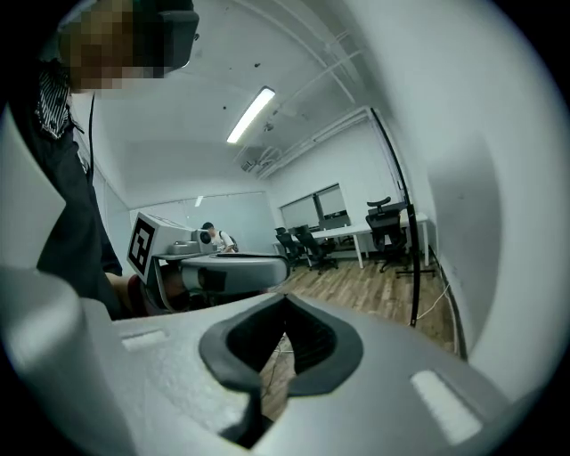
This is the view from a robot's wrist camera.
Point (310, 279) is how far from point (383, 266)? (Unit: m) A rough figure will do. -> 1.49m
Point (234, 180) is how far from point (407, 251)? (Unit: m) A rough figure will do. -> 4.92m
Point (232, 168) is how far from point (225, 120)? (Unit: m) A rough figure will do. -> 1.53m
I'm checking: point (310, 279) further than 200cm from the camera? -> yes
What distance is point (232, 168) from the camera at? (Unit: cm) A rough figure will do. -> 391cm
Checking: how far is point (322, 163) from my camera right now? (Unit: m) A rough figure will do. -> 3.34m
